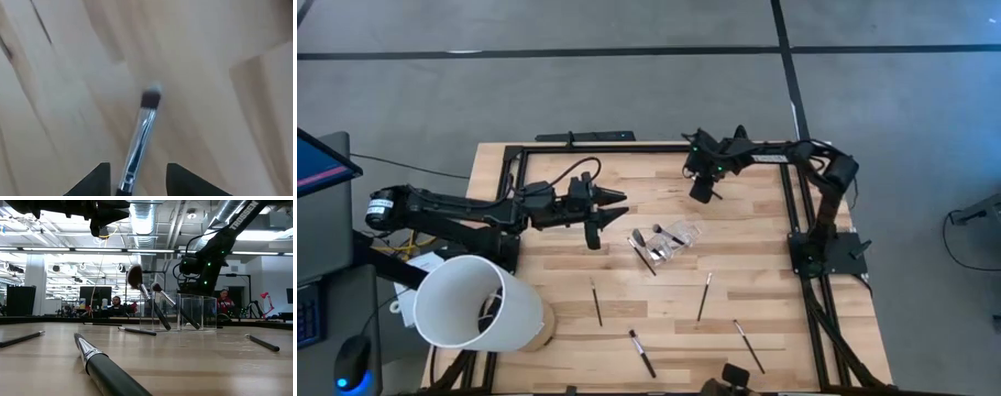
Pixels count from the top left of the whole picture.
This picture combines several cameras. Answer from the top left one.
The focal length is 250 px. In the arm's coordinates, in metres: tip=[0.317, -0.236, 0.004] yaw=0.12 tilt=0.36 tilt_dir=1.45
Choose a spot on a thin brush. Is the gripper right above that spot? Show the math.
Thin brush: at (136, 146)
Where the gripper would land: (133, 165)
Offset right in the image ~ 0.001 m
Offset up in the image ~ 0.009 m
Image right, in the arm's axes = (cos(yaw), sin(yaw)) = (cos(0.12), sin(0.12)) = (0.993, 0.120)
Image up, in the arm's axes = (-sin(yaw), cos(yaw)) = (-0.120, 0.993)
Move = offset right * image right + offset up * image up = 0.001 * (0.993, 0.120) + 0.009 * (-0.120, 0.993) = (0.000, 0.009) m
New position = tip + move = (0.317, -0.236) + (0.000, 0.009) = (0.317, -0.227) m
Length of the move = sqrt(0.000**2 + 0.009**2) = 0.009 m
Lined up (within 0.02 m)? 0.009 < 0.02, so yes
